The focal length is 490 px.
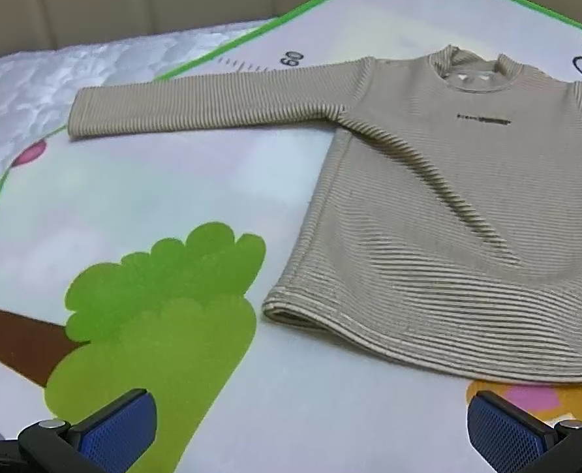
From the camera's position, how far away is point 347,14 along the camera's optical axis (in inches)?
22.65

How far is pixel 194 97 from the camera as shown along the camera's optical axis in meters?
0.48

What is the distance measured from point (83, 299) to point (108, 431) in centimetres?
23.5

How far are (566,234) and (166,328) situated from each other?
0.30m

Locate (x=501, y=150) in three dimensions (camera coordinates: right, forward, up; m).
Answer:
(0.189, 0.407, 0.081)

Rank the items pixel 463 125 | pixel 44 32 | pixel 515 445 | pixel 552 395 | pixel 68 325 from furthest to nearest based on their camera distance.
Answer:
pixel 44 32 > pixel 463 125 > pixel 68 325 > pixel 552 395 > pixel 515 445

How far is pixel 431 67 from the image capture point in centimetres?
48.4

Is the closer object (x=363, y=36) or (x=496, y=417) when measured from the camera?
(x=496, y=417)

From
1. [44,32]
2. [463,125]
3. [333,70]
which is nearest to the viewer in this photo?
[463,125]

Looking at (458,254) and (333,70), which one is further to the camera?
(333,70)

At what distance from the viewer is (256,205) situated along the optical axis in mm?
384

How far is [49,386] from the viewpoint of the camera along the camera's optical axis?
0.884 ft

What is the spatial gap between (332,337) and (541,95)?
14.45 inches

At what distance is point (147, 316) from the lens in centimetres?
30.6

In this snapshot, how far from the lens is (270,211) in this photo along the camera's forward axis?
37.8 centimetres

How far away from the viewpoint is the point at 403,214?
0.36 metres

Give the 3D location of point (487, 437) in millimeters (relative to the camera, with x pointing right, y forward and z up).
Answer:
(55, 121, -56)

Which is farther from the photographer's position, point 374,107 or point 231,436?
point 374,107

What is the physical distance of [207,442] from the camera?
24.5 centimetres

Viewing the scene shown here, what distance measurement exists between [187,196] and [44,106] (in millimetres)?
308

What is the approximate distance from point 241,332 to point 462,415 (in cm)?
14.3

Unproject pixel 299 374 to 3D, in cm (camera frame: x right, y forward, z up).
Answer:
(0.5, 27.5, -8.0)

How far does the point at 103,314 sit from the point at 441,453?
230 mm
